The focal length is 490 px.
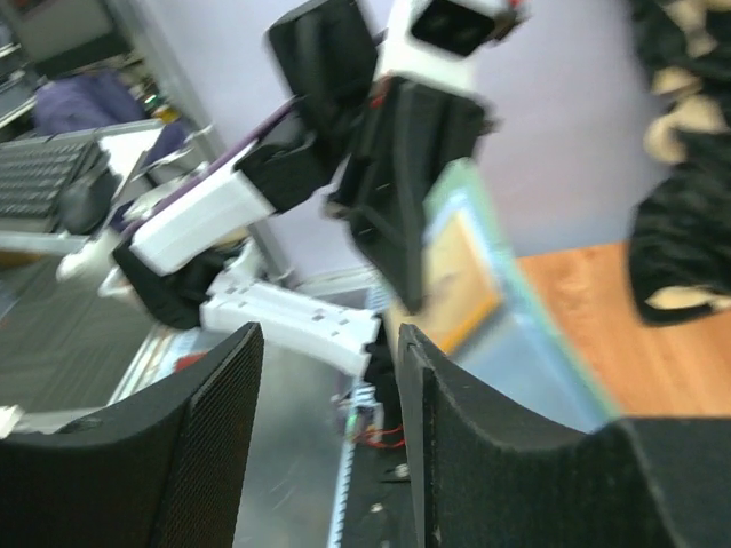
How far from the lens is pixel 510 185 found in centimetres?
75.2

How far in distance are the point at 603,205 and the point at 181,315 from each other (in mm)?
616

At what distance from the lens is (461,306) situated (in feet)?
0.72

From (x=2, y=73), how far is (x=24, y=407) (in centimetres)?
271.9

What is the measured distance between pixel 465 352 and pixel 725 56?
1.484ft

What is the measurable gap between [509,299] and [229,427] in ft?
0.43

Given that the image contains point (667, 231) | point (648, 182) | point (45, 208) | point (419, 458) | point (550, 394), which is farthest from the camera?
point (648, 182)

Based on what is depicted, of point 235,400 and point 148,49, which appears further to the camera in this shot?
point 148,49

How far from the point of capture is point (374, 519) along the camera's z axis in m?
0.54

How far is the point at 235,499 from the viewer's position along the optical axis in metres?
0.11

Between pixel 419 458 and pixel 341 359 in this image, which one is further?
pixel 341 359

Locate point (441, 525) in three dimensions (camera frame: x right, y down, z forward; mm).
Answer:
(13, 43, 85)

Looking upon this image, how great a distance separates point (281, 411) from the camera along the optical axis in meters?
0.70

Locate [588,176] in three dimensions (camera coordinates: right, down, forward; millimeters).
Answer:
(324, -141, 721)

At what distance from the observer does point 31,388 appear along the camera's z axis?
232.6 centimetres

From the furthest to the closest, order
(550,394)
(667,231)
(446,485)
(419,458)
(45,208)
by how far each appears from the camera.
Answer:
(667,231)
(45,208)
(550,394)
(419,458)
(446,485)

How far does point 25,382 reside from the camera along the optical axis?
237.6cm

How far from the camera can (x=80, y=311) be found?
2750 millimetres

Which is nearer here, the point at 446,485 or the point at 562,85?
the point at 446,485

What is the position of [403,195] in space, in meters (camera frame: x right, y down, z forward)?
(0.020, -0.042, 0.261)

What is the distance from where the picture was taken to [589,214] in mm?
759

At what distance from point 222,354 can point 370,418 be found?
557 mm

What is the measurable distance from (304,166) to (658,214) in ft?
1.67
